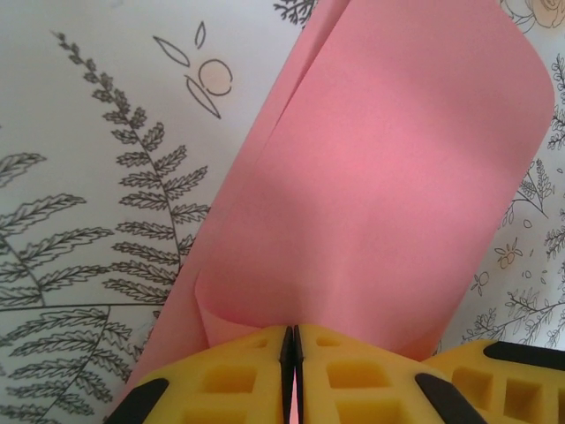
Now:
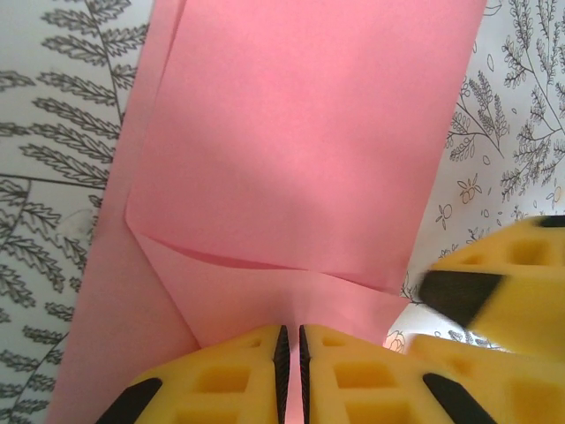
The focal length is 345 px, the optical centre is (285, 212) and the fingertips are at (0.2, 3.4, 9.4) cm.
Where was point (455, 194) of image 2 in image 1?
[493, 261]
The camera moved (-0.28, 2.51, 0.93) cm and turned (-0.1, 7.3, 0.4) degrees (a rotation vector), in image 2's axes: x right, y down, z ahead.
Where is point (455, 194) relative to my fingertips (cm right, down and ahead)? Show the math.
In image 1: (493, 261)
Lens distortion: small
Corrected for the turn = (493, 261) rotated by (0.1, -7.3, -0.4) degrees = (437, 256)
Parallax in y = 256 - 194 = 62 px
Pixels from centre = 256 - 212 = 44 px
Depth = (focal length * move down - pixels from centre * move ahead) / parallax = (345 * 2.51 - 44 * 0.93) / 62 = (865.95 - 40.92) / 62 = 825.03 / 62 = 13.3 cm
Right of the camera = (x - centre x) * depth / focal length = (455 - 285) * 13.3 / 345 = 6.6 cm
Down from the camera = (y - centre y) * depth / focal length = (194 - 212) * 13.3 / 345 = -0.7 cm
Offset = (right, down, depth) - fingertips = (6.6, -0.7, 13.3) - (0.2, 3.4, 9.4) = (6.4, -4.1, 3.9) cm
Would the fingertips close on that exact spot? no
